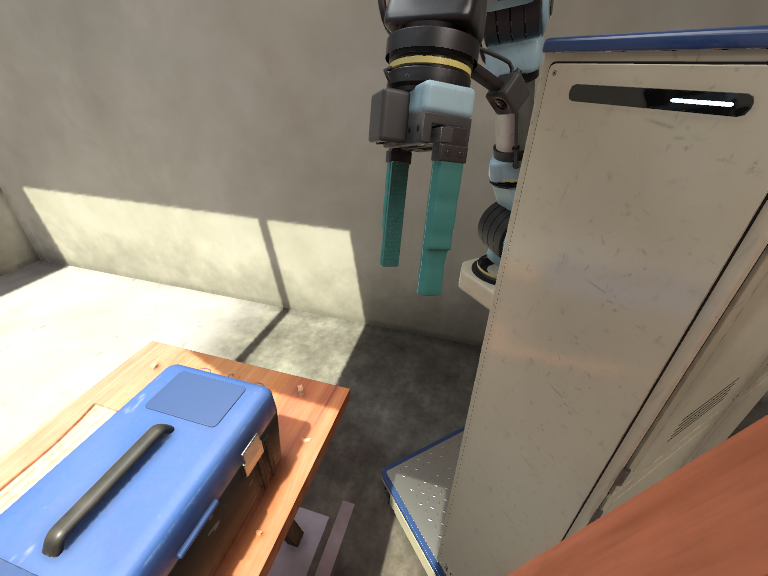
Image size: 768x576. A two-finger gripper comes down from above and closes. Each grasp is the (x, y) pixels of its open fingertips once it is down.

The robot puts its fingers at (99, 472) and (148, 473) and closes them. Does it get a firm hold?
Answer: Yes

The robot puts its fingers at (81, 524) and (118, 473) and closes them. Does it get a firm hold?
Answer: No

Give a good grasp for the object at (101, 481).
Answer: [[97, 472], [138, 486]]

